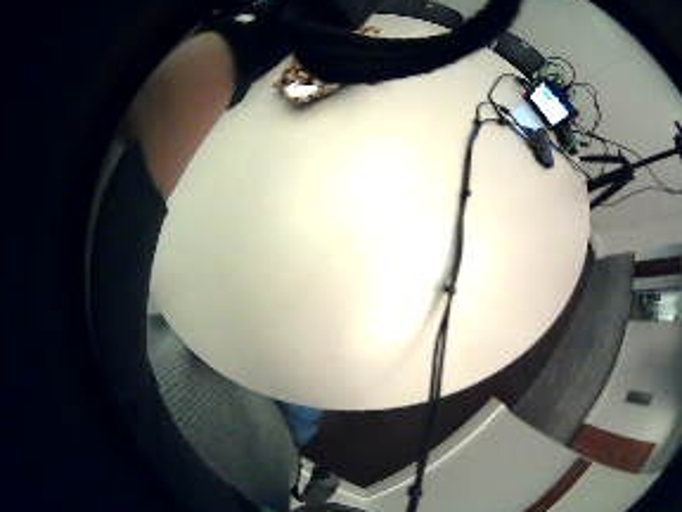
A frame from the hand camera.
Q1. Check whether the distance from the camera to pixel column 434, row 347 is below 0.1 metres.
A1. No

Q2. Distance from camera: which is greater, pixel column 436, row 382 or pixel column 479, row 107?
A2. That's pixel column 479, row 107.

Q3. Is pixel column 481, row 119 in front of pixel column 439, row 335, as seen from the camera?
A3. No

